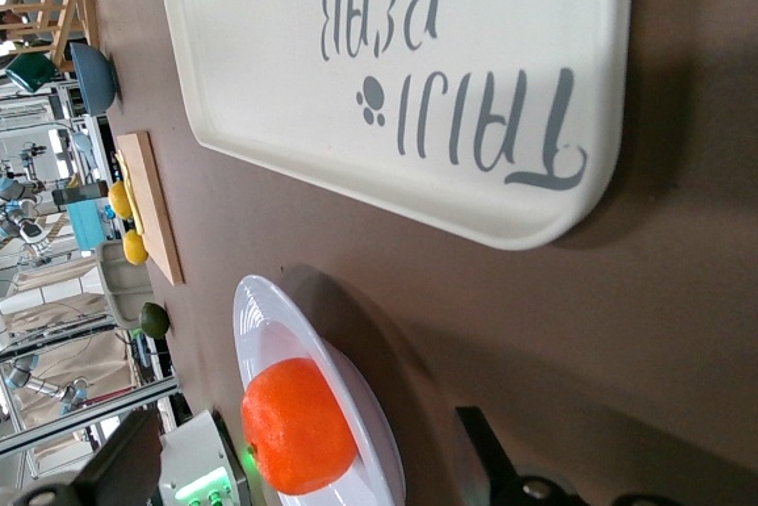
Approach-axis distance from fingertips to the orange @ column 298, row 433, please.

The orange @ column 298, row 433: 9.2 cm.

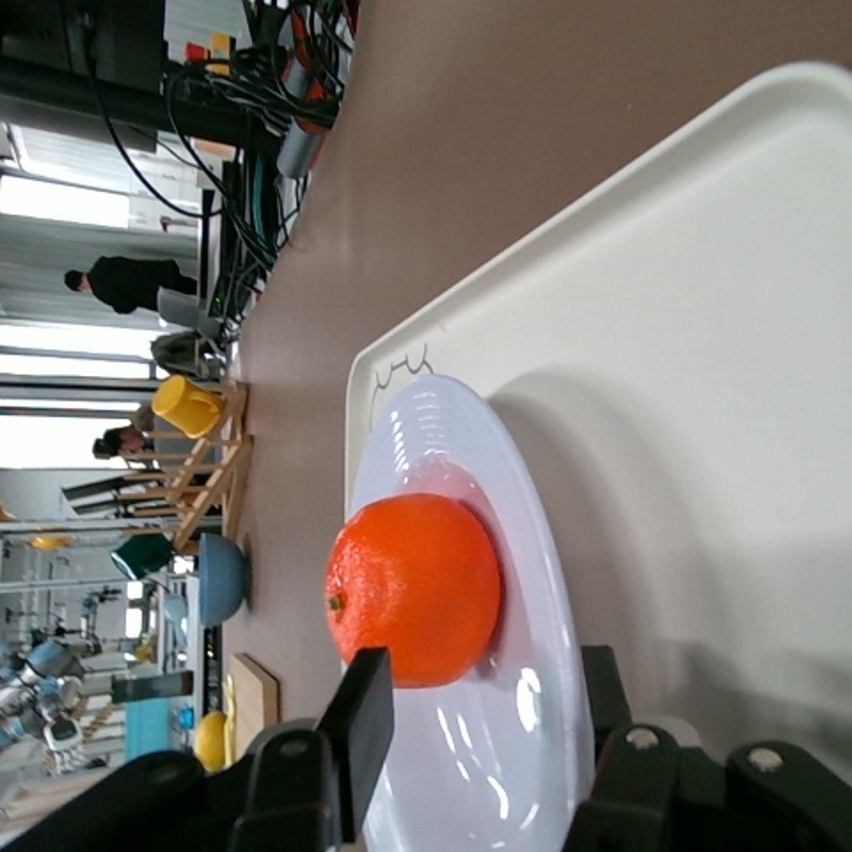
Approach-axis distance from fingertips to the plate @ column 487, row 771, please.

The plate @ column 487, row 771: 8.2 cm.

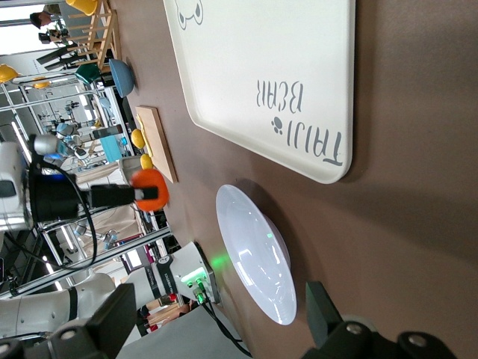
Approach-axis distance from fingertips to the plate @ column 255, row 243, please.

The plate @ column 255, row 243: 29.9 cm.

